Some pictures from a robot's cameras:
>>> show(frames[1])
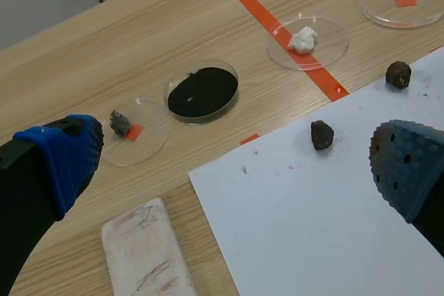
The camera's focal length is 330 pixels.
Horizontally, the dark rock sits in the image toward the left.
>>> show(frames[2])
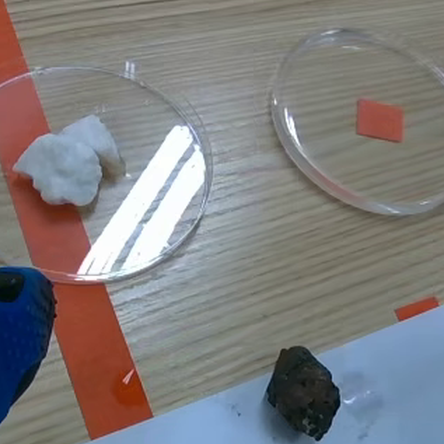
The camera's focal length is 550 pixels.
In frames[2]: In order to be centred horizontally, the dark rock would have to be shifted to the left.
